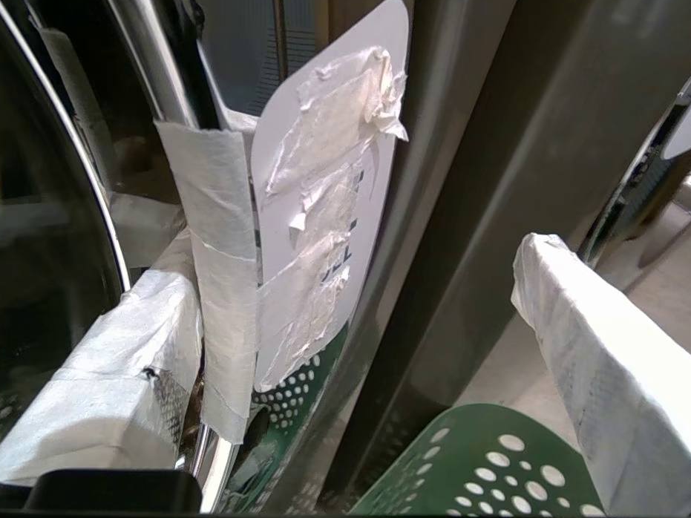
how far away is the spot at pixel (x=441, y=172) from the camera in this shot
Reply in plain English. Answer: The spot at pixel (x=441, y=172) sits 9.3 inches from the camera.
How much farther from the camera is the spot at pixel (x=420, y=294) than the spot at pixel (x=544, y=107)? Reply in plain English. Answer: Taking the spot at pixel (x=544, y=107) as the reference, the spot at pixel (x=420, y=294) is farther away by 3.1 inches.
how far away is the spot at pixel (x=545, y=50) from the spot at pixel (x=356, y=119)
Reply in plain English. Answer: The 3D distance between the spot at pixel (x=356, y=119) and the spot at pixel (x=545, y=50) comes to 4.8 inches.
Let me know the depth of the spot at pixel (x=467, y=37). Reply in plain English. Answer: The depth of the spot at pixel (x=467, y=37) is 7.6 inches.
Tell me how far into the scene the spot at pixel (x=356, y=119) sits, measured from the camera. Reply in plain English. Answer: The spot at pixel (x=356, y=119) is at a depth of 4.8 inches.
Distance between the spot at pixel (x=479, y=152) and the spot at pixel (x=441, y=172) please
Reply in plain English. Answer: distance from the spot at pixel (x=479, y=152) to the spot at pixel (x=441, y=172) is roughly 0.8 inches
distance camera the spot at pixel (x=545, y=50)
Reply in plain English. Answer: The camera is separated from the spot at pixel (x=545, y=50) by 7.9 inches.
